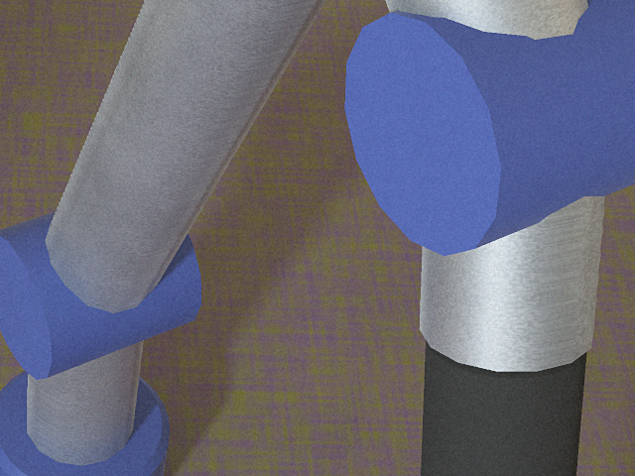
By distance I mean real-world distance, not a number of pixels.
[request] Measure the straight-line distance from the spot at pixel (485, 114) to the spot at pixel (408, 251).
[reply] 52.2 cm
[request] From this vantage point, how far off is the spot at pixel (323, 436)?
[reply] 79.0 cm
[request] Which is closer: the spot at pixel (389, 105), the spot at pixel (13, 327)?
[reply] the spot at pixel (389, 105)
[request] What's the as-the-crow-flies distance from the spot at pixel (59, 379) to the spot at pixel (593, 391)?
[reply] 31.5 cm
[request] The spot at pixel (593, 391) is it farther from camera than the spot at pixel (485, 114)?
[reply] yes
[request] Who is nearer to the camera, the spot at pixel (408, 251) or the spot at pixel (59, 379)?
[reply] the spot at pixel (59, 379)
